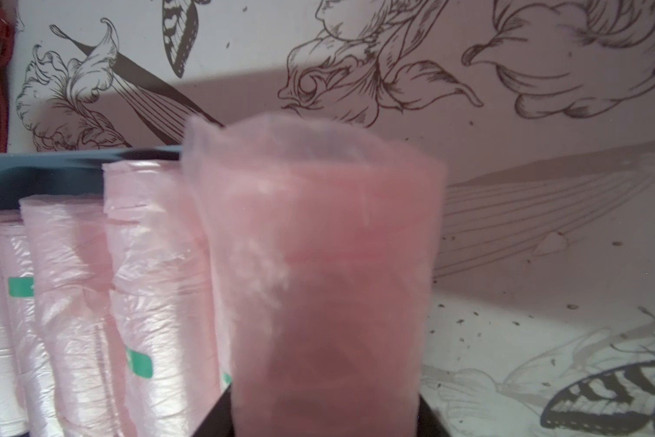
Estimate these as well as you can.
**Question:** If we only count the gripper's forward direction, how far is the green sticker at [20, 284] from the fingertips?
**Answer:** 5.9 centimetres

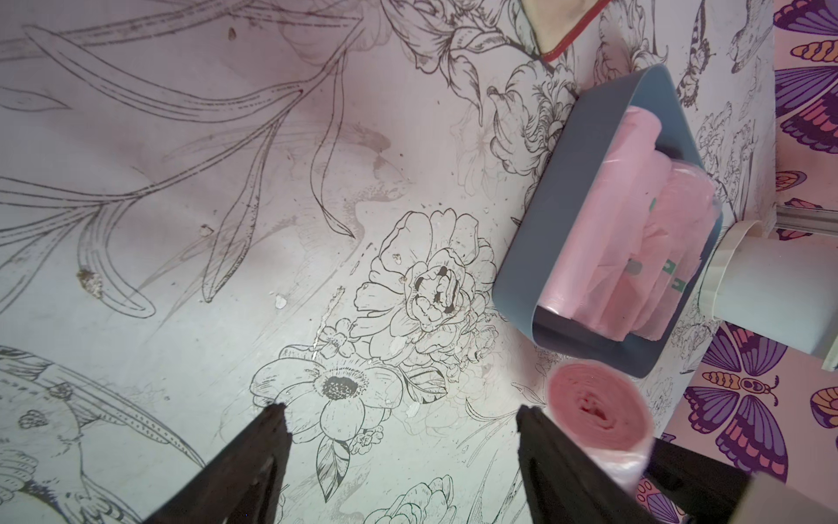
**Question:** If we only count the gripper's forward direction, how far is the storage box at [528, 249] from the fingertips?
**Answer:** 12.1 centimetres

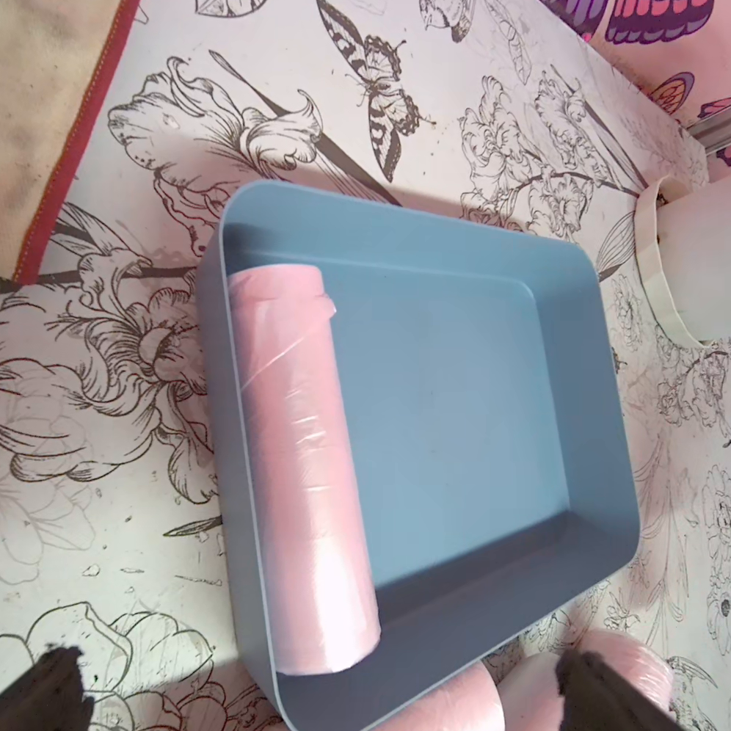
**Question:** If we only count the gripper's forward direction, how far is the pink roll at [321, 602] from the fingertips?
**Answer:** 5.4 centimetres

